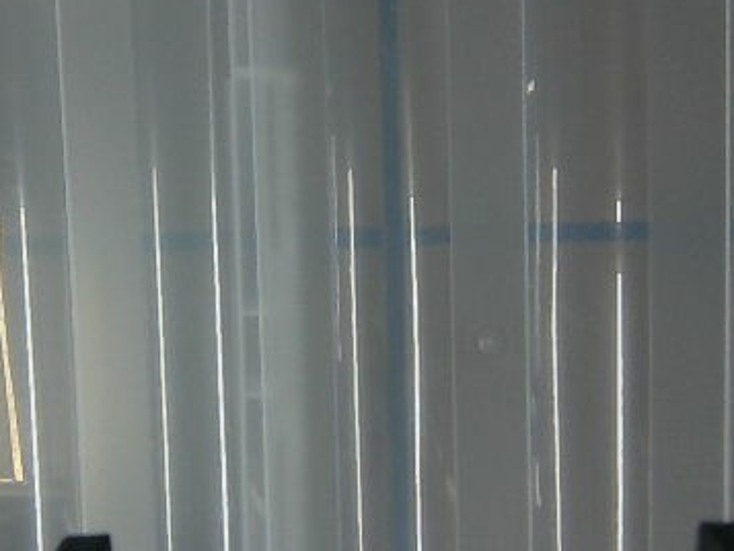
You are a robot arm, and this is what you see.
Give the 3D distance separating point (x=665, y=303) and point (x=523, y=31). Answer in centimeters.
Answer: ~15.3 cm.
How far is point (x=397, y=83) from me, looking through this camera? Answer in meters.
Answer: ~0.470 m.
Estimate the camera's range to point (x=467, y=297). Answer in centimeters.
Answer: ~48.7 cm.
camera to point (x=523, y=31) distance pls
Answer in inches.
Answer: ~18.4 in.
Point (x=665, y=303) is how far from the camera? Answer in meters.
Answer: ~0.489 m.
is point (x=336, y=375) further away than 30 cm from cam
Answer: Yes.
